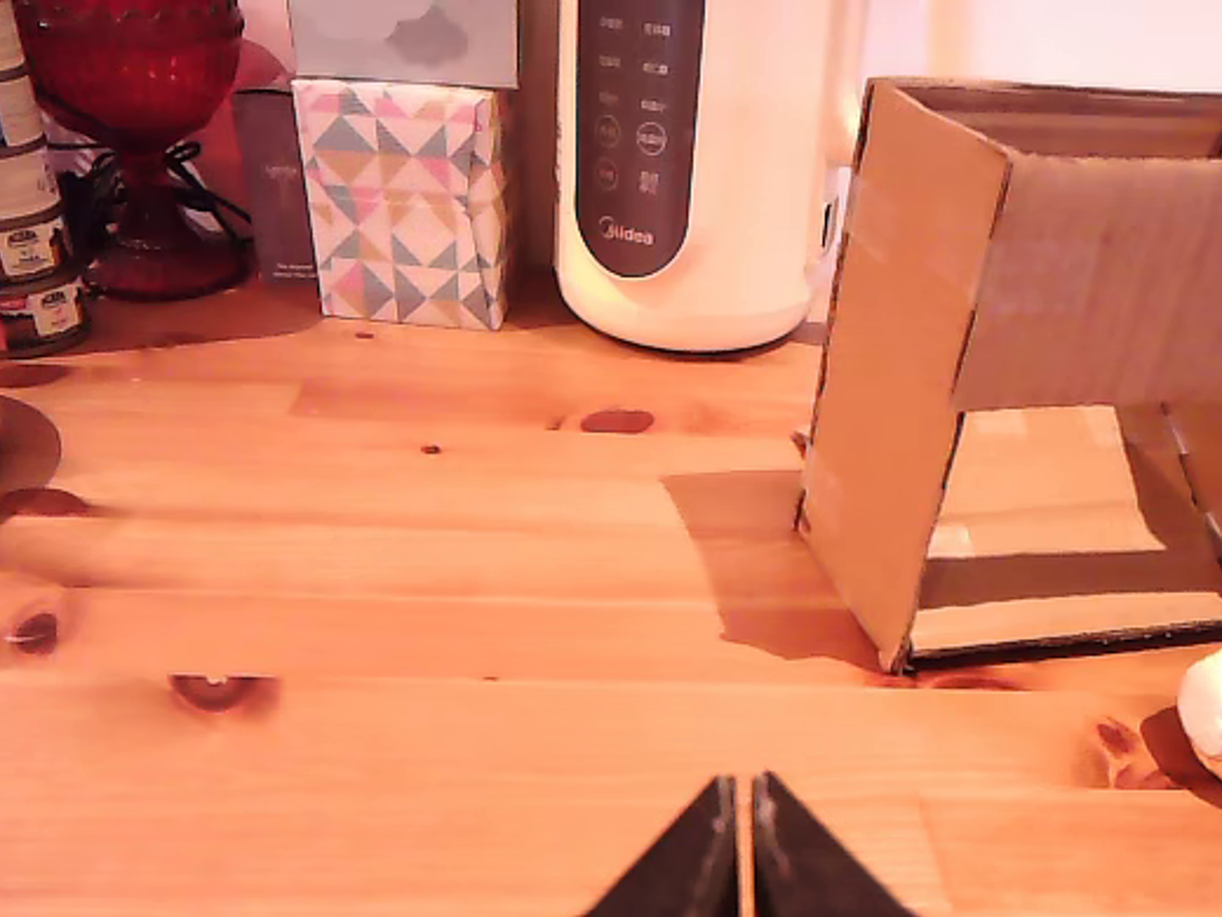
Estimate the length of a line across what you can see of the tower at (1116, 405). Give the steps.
True size ≈ 20.1 cm
Endpoints: (1075, 651), (1170, 92)
Size in the image = sqrt((1170 - 1075)^2 + (651 - 92)^2) = 567 px
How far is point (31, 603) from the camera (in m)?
0.37
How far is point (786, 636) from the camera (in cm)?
38.7
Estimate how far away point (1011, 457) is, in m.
0.41
